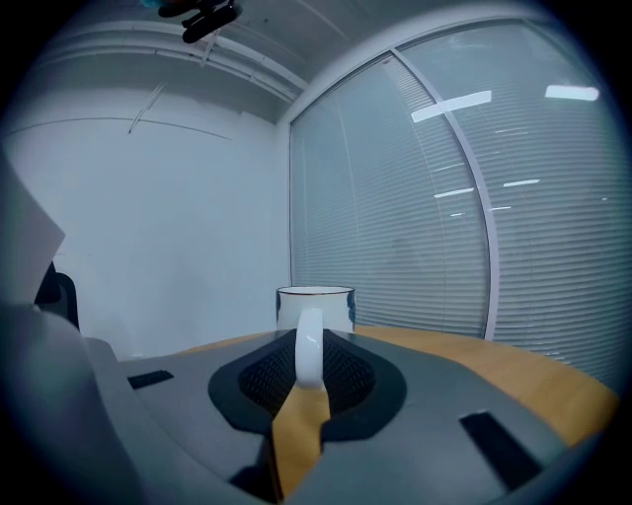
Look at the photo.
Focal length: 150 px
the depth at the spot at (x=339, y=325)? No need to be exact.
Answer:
Looks like 11 cm.
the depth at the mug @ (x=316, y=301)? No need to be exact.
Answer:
Looks like 12 cm.
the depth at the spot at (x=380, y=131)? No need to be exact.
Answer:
Looks like 63 cm.
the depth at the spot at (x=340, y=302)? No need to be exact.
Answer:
Looks like 12 cm.
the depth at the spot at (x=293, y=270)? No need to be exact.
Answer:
Looks like 110 cm.
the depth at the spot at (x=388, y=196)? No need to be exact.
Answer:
Looks like 62 cm.
